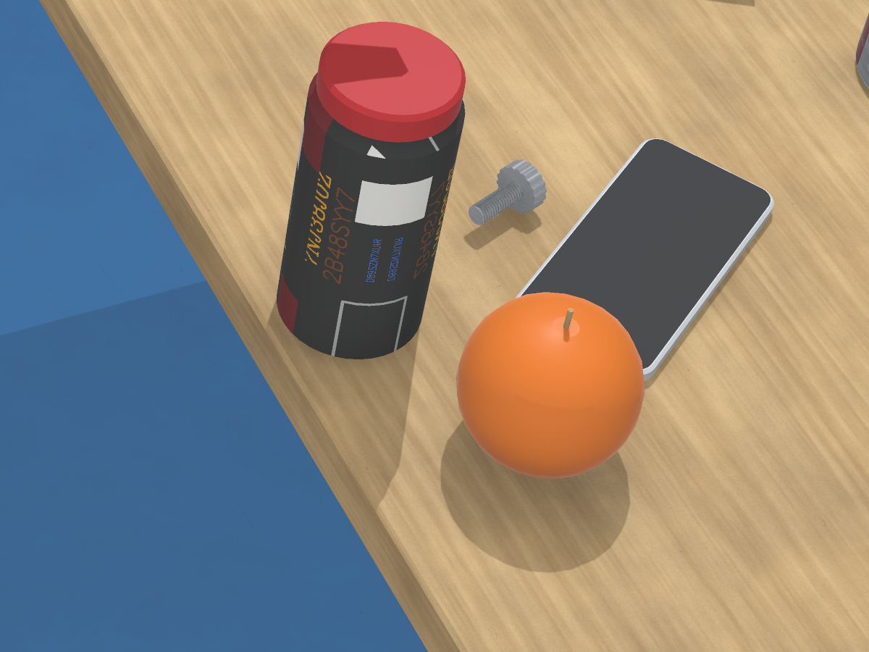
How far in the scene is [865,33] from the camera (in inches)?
52.66

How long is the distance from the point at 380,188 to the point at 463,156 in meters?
0.187

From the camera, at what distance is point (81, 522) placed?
216.1 centimetres

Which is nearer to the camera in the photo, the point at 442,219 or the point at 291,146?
the point at 442,219

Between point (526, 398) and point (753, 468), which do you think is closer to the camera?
point (526, 398)

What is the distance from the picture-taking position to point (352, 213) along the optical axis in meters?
1.097

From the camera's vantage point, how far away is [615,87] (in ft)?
4.319

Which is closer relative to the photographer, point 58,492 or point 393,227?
point 393,227

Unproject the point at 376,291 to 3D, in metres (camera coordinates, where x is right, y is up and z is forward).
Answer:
(-0.025, 0.015, 1.130)

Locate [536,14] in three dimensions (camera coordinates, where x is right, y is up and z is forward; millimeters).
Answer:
(52, 157, 1345)

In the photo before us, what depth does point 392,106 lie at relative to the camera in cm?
106.4

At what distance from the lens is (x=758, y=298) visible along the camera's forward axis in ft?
4.040

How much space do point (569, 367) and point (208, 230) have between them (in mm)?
207

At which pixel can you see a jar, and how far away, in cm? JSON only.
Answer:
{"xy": [371, 189], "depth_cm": 108.5}

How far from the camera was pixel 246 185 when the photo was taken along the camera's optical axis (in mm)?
1232

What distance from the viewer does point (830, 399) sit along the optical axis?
1.195 meters

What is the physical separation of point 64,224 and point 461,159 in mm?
1170
